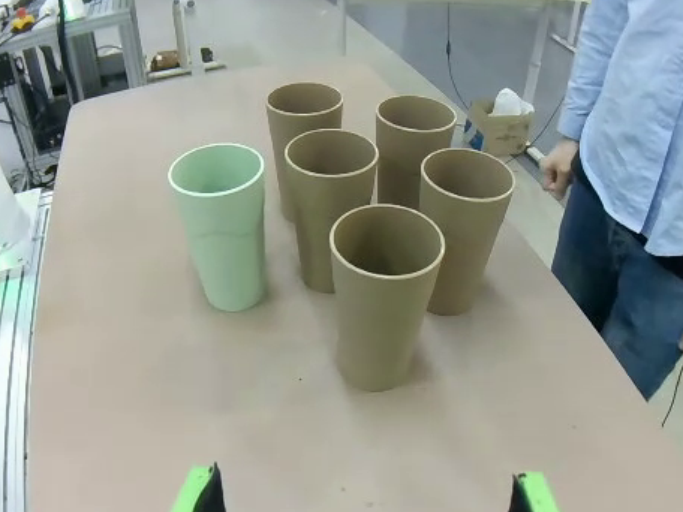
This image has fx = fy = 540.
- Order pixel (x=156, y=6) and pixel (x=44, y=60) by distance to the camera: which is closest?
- pixel (x=44, y=60)
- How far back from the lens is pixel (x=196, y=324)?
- around 1.8 ft
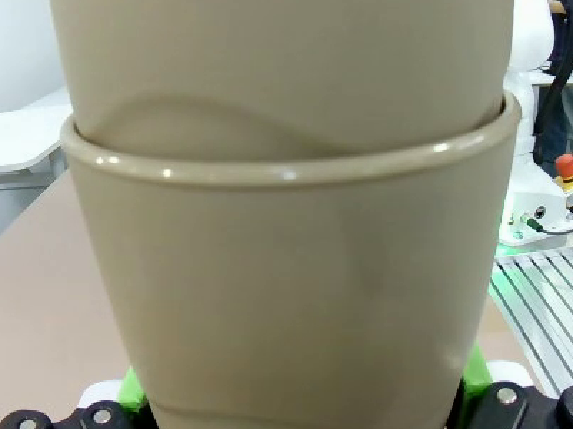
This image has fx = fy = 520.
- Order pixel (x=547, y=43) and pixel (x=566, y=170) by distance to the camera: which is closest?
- pixel (x=547, y=43)
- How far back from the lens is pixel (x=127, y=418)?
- around 0.3 ft
